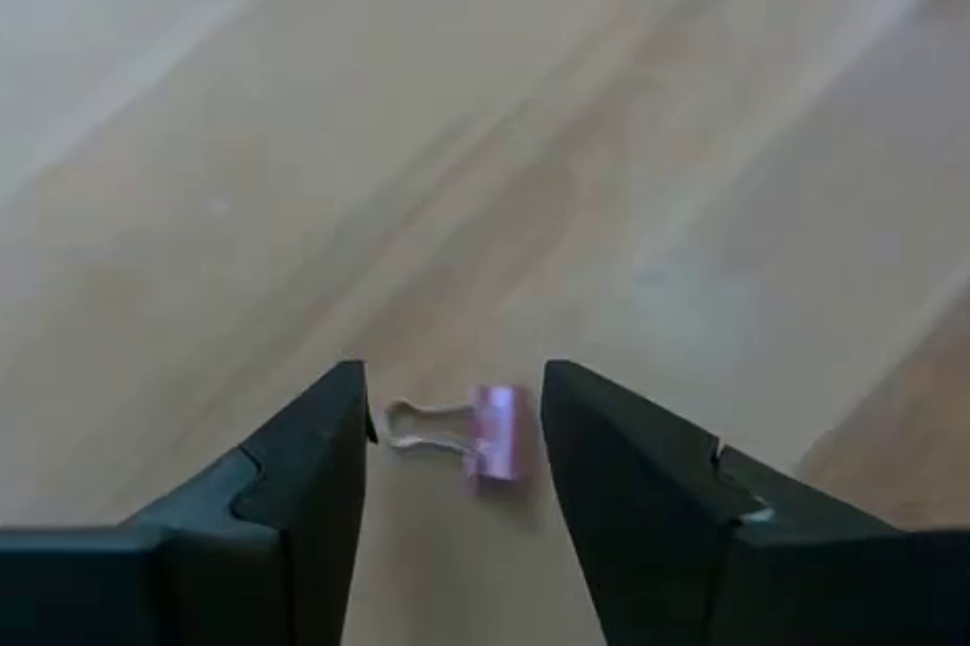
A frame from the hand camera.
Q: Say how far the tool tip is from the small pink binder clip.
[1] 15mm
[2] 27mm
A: 1
